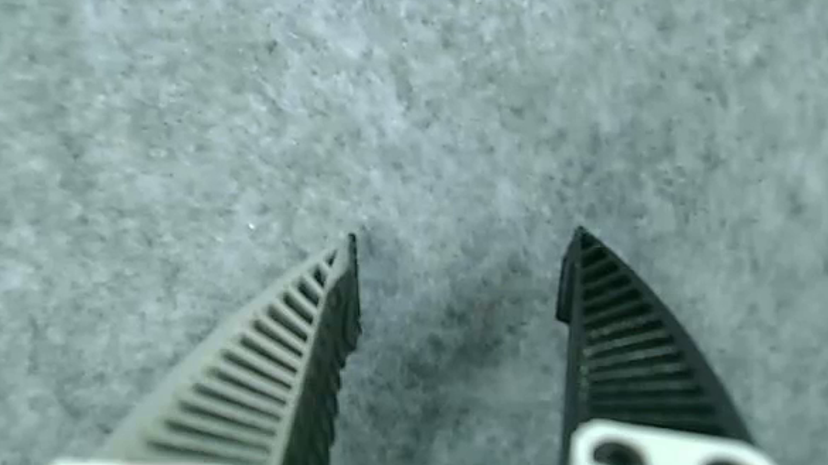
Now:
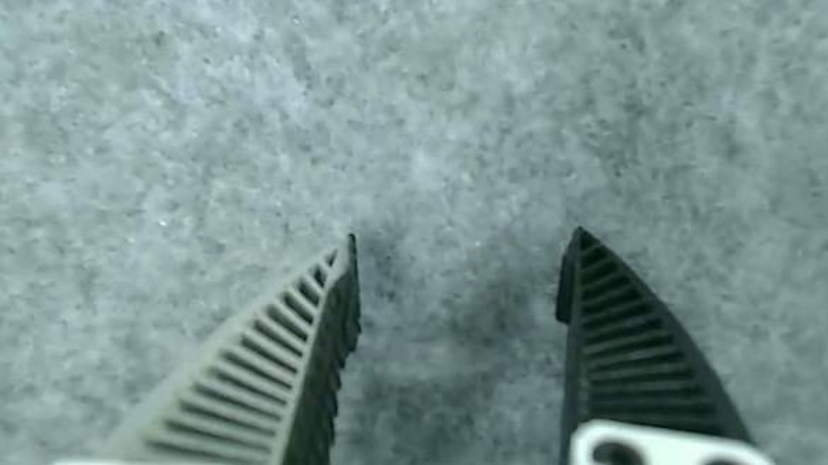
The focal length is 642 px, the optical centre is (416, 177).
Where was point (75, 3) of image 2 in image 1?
[196, 4]
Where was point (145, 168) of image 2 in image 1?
[241, 169]
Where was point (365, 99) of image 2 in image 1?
[459, 122]
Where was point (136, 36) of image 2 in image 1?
[250, 41]
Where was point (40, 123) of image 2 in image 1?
[147, 117]
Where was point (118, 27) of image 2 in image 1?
[234, 31]
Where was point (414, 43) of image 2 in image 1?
[511, 73]
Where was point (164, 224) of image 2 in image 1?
[253, 224]
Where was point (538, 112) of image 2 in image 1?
[619, 150]
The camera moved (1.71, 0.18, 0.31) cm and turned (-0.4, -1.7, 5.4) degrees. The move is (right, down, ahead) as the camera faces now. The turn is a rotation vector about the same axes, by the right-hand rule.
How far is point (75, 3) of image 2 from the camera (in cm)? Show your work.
Match in image 1: (196, 4)
Lens distortion: small
Corrected for the turn = (196, 4) rotated by (0.4, 1.7, -5.4) degrees = (201, 21)
Parallax in x = 201 - 75 = 126 px
Pixels from centre = 201 - 416 = -215 px
Depth = (focal length × move right - pixels from centre × move ahead) / parallax = (642 × 1.71 - (-215) × 0.31) / 126 = (1097.82 - (-66.65)) / 126 = 1164.47 / 126 = 9.2 cm
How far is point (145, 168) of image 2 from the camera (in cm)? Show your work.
Match in image 1: (241, 169)
Lens distortion: small
Corrected for the turn = (241, 169) rotated by (0.4, 1.7, -5.4) degrees = (261, 180)
Parallax in x = 261 - 145 = 116 px
Pixels from centre = 261 - 416 = -155 px
Depth = (focal length × move right - pixels from centre × move ahead) / parallax = (642 × 1.71 - (-155) × 0.31) / 116 = (1097.82 - (-48.05)) / 116 = 1145.87 / 116 = 9.9 cm
